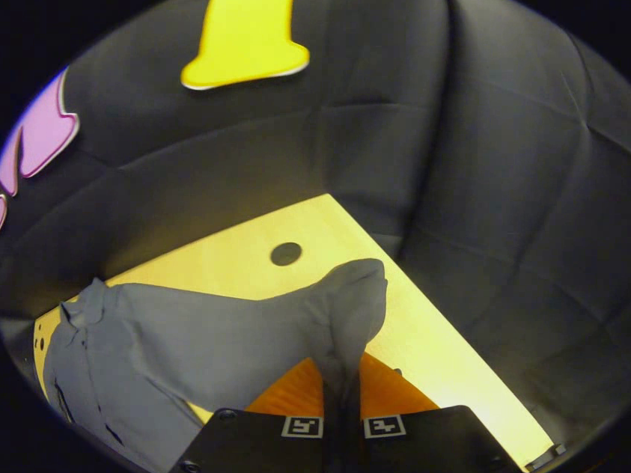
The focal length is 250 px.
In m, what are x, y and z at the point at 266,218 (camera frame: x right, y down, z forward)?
(-0.066, -0.027, 0.320)

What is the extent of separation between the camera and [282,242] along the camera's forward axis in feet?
0.91

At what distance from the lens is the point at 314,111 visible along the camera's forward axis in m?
0.28

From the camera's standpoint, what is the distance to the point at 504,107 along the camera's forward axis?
0.806 feet

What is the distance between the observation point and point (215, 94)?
0.21 metres

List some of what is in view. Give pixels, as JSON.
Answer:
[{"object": "table", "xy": [431, 348]}]

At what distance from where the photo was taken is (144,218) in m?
0.30

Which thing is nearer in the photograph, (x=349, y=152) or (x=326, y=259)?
(x=326, y=259)

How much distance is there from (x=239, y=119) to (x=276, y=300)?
0.24 m

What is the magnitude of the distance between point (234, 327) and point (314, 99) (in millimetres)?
316

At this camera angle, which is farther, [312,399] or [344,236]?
[344,236]

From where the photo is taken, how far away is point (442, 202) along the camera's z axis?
429 mm

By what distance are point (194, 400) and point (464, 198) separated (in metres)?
0.54

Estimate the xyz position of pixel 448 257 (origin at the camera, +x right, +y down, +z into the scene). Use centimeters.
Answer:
(29.5, 5.1, 47.3)

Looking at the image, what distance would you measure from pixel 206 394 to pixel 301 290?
0.16 m

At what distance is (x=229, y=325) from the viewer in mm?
221

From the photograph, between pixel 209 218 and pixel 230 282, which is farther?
pixel 209 218

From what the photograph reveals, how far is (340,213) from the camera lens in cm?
29.8
